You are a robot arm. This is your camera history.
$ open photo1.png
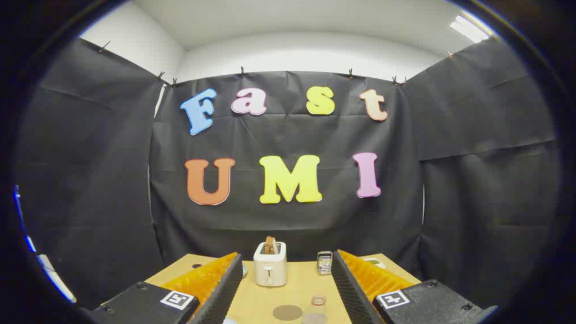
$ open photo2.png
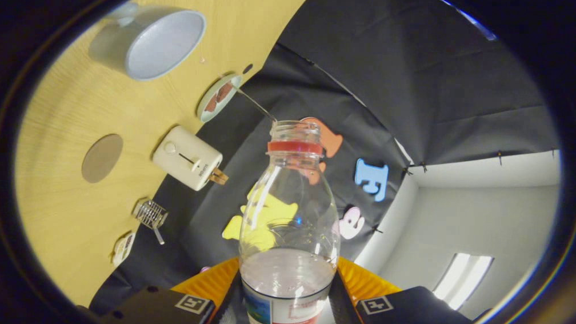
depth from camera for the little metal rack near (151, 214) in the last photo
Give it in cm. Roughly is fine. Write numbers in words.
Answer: forty-five centimetres
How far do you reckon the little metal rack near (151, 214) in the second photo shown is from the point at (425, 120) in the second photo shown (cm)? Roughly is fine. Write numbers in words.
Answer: one hundred forty-seven centimetres
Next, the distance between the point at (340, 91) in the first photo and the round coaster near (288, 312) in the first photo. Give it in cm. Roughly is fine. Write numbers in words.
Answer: one hundred forty-four centimetres
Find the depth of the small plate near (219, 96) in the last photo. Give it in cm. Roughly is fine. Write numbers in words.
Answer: fifty-four centimetres
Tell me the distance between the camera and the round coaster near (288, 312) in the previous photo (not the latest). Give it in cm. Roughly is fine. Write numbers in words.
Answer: forty-one centimetres
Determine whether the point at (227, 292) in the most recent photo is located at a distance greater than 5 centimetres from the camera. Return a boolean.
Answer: true
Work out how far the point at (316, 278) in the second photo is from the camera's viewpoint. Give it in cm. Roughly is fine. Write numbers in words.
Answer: eight centimetres
